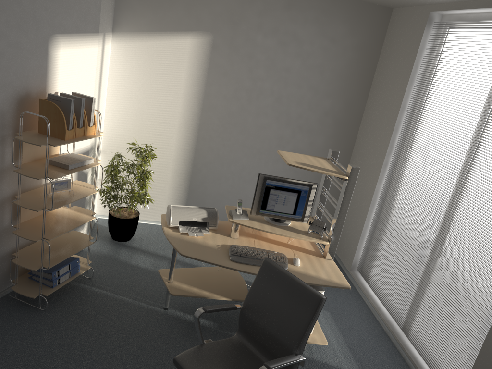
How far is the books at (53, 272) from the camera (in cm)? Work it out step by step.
Edges: (31, 275), (79, 258)
Real span ~ 43.5 cm
Apparent span = sqrt((79 - 31)**2 + (275 - 258)**2) = 51 px
Focal length ~ 430 px
Depth = focal length * real span / apparent span = 430 * 43.5 / 51 = 366.8 cm
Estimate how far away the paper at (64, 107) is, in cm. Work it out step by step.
Edges: (48, 93), (71, 128)
Real span ~ 31.8 cm
Apparent span = sqrt((71 - 48)**2 + (128 - 93)**2) = 42 px
Depth = focal length * real span / apparent span = 430 * 31.8 / 42 = 325.6 cm
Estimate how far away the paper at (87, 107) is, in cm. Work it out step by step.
Edges: (73, 91), (92, 126)
Real span ~ 31.2 cm
Apparent span = sqrt((92 - 73)**2 + (126 - 91)**2) = 40 px
Depth = focal length * real span / apparent span = 430 * 31.2 / 40 = 335.4 cm
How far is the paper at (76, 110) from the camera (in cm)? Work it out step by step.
Edges: (62, 92), (81, 127)
Real span ~ 31.3 cm
Apparent span = sqrt((81 - 62)**2 + (127 - 92)**2) = 40 px
Depth = focal length * real span / apparent span = 430 * 31.3 / 40 = 336.5 cm
